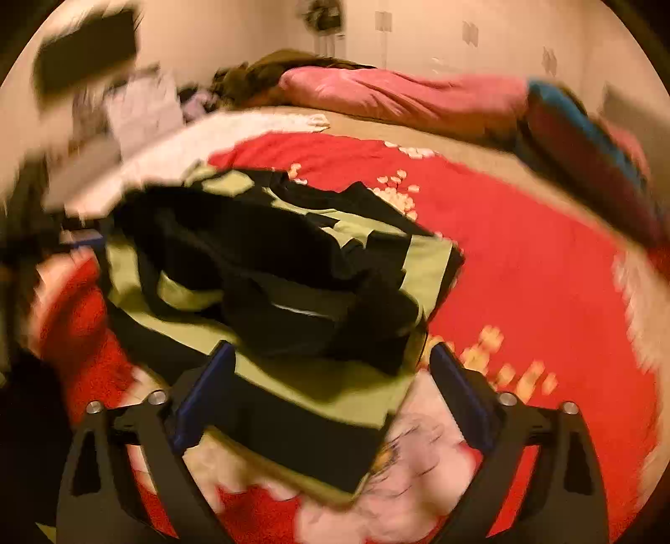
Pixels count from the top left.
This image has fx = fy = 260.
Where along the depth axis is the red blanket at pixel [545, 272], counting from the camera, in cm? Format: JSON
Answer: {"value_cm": 24.0}
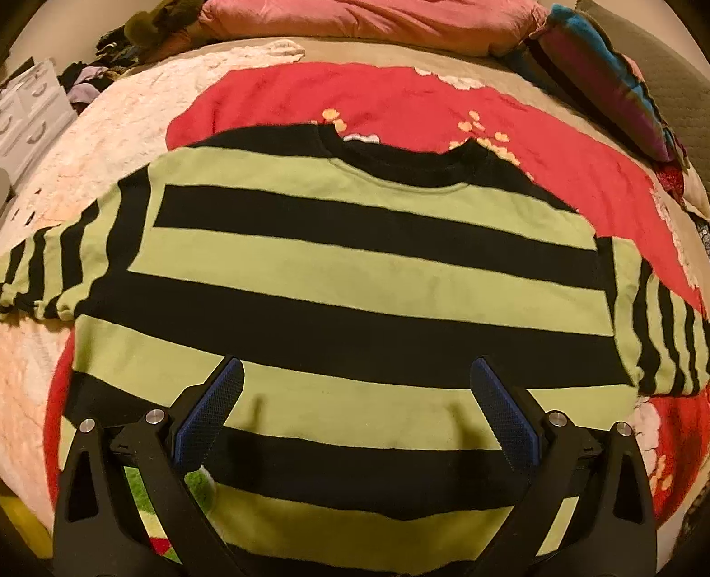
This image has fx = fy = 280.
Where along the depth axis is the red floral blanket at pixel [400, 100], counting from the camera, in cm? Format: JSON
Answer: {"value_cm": 27.2}
